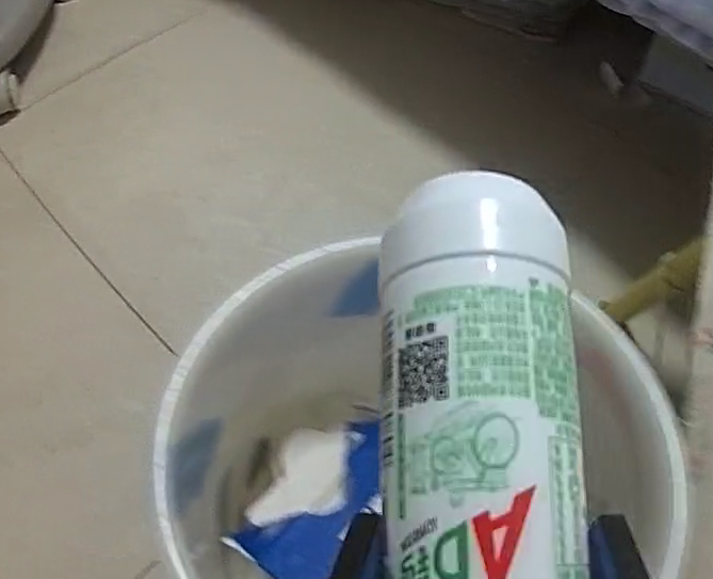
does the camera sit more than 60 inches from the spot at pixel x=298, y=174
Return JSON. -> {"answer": false}
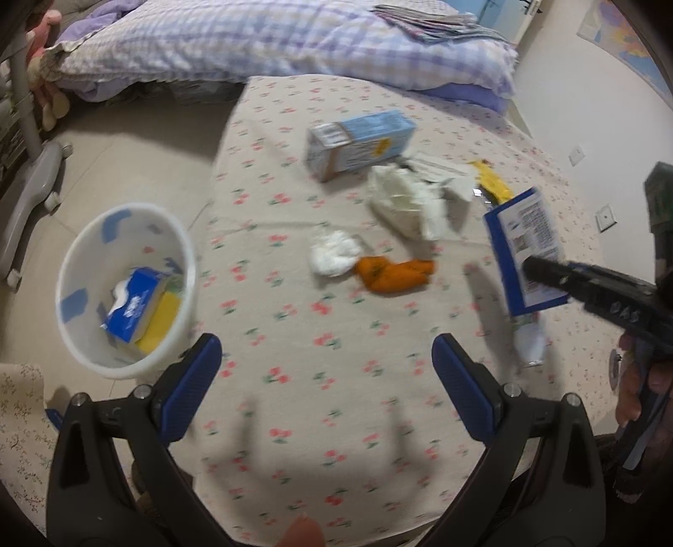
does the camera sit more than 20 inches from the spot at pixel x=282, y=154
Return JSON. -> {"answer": false}
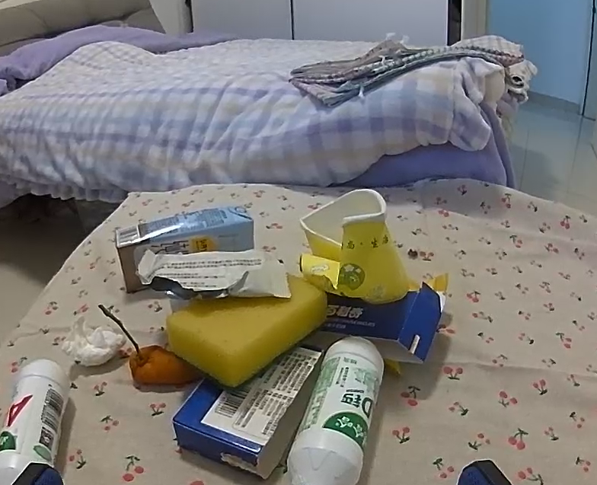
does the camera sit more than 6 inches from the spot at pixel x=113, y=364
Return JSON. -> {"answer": true}
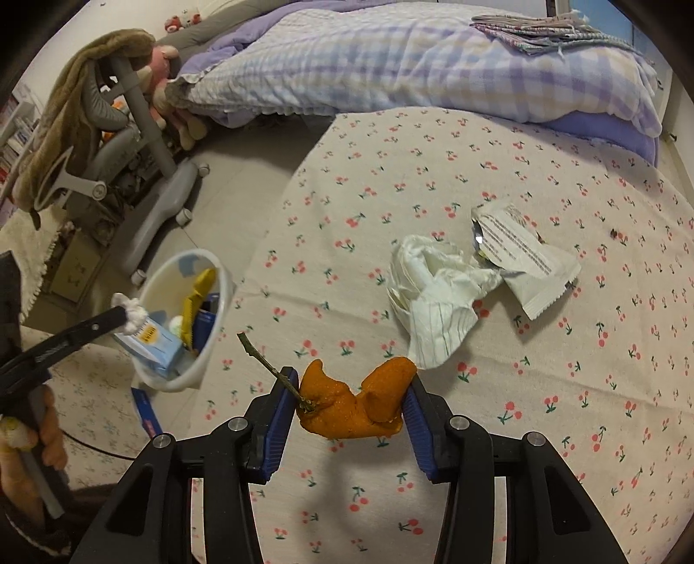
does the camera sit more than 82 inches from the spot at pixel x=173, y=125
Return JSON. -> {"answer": false}
